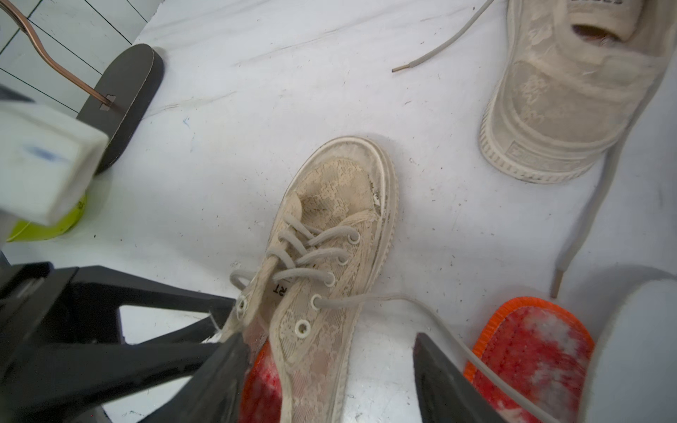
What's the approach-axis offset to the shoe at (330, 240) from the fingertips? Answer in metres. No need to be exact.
0.08 metres

